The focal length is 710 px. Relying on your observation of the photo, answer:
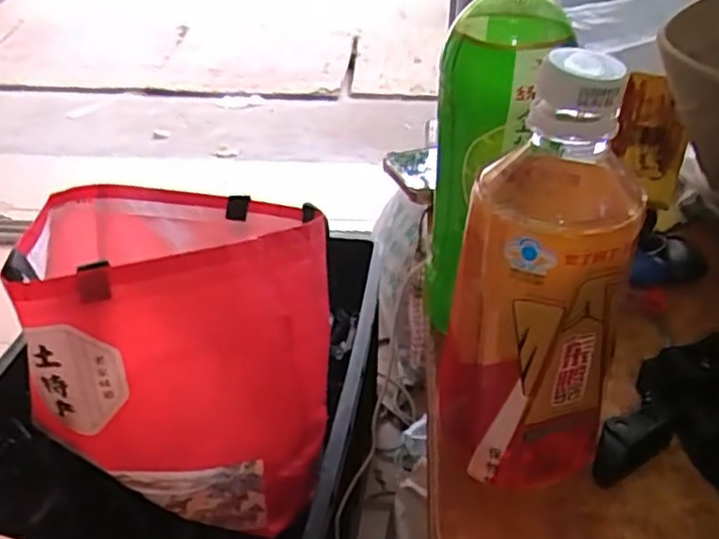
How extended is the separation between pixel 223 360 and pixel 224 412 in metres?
0.047

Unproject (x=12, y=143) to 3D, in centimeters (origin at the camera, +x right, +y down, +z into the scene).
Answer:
(-102.7, -37.2, 211.6)

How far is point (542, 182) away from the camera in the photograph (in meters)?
0.304

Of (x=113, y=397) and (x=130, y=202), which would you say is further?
(x=130, y=202)

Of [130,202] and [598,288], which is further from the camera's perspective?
[130,202]

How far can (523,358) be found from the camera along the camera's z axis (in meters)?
0.277

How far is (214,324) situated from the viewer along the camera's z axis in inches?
25.06

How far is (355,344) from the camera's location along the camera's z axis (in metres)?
0.865

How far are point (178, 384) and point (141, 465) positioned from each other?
0.311 ft

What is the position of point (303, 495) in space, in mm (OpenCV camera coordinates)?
(-57, 228, 723)

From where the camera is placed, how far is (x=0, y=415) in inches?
31.71

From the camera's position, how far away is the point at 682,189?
0.519 metres

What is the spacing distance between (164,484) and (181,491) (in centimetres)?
1.7

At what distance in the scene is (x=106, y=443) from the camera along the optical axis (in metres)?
0.648

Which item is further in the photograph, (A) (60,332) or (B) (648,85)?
(A) (60,332)

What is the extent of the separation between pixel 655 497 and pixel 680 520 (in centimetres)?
1.3

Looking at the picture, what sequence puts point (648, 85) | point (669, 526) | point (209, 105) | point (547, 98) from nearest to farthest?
point (547, 98)
point (669, 526)
point (648, 85)
point (209, 105)

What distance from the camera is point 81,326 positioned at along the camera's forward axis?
58.0cm

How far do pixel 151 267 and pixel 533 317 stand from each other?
1.339 ft

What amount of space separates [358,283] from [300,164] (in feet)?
3.323

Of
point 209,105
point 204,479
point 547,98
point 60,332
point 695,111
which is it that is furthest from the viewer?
point 209,105

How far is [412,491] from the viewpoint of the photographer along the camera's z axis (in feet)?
2.626

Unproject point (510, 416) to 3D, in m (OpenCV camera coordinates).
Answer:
(0.062, 0.061, 0.295)
